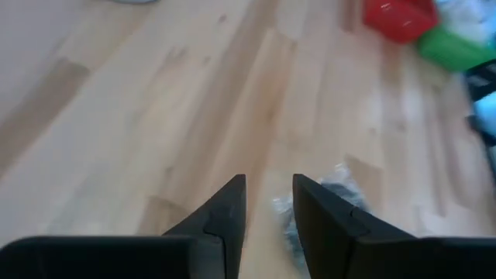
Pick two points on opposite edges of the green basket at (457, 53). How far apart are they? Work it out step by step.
Physical size ≈ 10.5 cm
Opposite edges: (421, 37), (480, 63)
Apparent size = √((480 − 421)² + (63 − 37)²) = 64 px
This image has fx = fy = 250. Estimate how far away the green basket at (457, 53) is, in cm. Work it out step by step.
Depth = focal length × physical size / apparent size = 250 × 10.5 / 64 = 41.0 cm
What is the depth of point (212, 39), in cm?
29.1
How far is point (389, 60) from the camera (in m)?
0.400
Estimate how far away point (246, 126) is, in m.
0.252
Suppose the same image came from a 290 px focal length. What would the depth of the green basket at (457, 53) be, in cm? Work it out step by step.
Depth = focal length × physical size / apparent size = 290 × 10.5 / 64 = 47.6 cm
